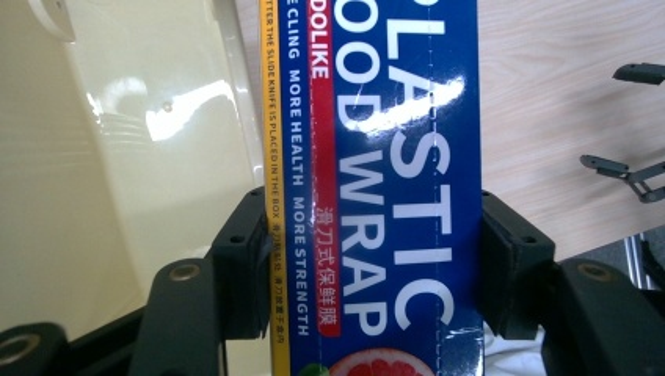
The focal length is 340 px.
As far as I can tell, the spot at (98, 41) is 304 mm from the camera.
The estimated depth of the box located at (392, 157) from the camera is 83 mm.
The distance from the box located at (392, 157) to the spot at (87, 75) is 339 mm.
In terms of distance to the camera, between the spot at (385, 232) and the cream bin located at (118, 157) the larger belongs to the cream bin located at (118, 157).
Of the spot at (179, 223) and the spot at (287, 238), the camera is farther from the spot at (179, 223).
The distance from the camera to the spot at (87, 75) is 306 mm.
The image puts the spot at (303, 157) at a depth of 82 mm.
